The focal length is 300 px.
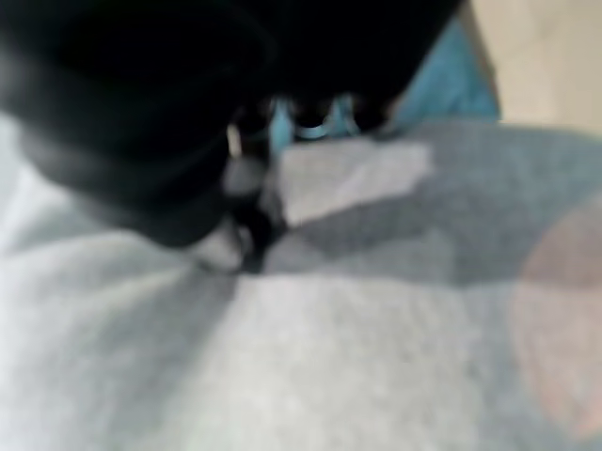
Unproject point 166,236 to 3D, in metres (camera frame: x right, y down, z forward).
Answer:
(-0.033, -0.001, 0.082)

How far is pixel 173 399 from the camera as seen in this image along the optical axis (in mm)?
102

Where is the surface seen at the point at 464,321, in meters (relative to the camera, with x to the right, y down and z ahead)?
(0.058, 0.027, 0.098)

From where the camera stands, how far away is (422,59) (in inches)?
2.95

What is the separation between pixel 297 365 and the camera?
10.2 cm

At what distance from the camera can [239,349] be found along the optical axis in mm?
112

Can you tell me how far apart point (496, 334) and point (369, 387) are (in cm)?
4.3

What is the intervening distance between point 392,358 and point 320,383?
0.98 inches

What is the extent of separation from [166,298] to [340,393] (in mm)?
78

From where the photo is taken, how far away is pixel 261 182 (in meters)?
0.119

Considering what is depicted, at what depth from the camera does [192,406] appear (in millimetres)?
101

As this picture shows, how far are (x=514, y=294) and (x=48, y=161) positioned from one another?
5.13 inches

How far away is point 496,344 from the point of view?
93 mm

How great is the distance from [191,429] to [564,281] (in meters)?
0.131

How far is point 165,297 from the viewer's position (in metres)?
0.125

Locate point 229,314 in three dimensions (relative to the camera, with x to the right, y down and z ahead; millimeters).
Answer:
(-23, 30, 120)

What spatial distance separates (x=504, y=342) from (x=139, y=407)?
12.1 cm

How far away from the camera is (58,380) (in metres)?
0.103
